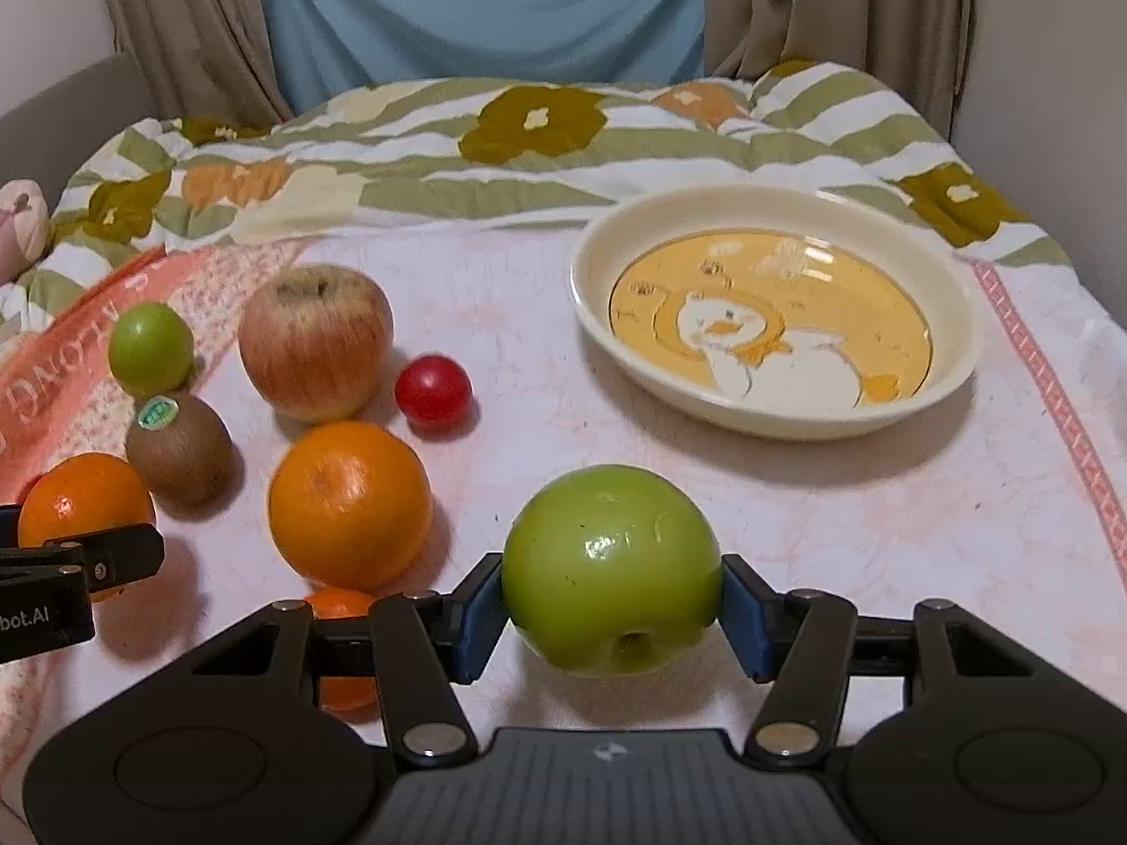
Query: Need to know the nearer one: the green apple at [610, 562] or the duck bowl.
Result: The green apple
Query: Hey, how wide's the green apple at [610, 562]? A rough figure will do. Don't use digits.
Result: Forty-seven millimetres
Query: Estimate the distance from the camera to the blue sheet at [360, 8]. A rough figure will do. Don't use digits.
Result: One thousand one hundred eighty-two millimetres
